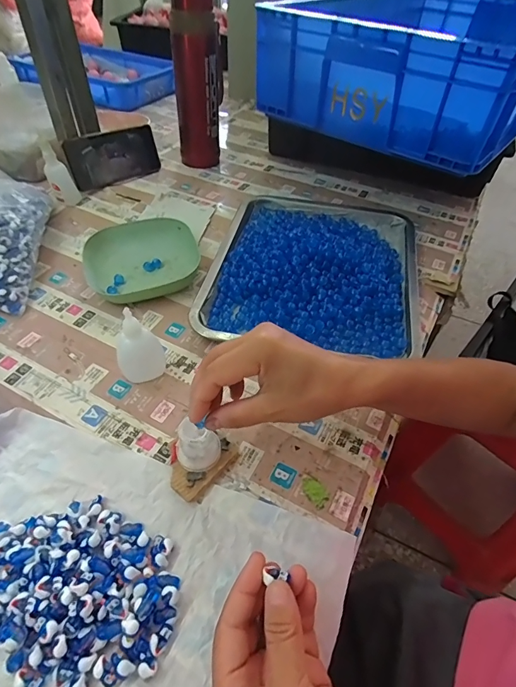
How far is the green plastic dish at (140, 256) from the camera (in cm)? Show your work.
Opposite edges: (82, 260), (200, 260)
True size across the line of sight ≈ 15.7 cm
Size in the image = 200 - 82 = 118 px
Focal length ≈ 400 px
Depth = focal length · true size / size in the image = 400 · 15.7 / 118 = 53.2 cm
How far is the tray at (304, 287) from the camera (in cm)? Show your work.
Opposite edges: (189, 312), (420, 335)
True size across the line of sight ≈ 31.0 cm
Size in the image = √((420 - 189)² + (335 - 312)²) = 232 px
Depth = focal length · true size / size in the image = 400 · 31.0 / 232 = 53.4 cm
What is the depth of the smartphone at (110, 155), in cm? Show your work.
Opposite edges: (69, 169), (155, 143)
True size across the line of sight ≈ 15.3 cm
Size in the image = √((155 - 69)² + (169 - 143)²) = 90 px
Depth = focal length · true size / size in the image = 400 · 15.3 / 90 = 68.0 cm
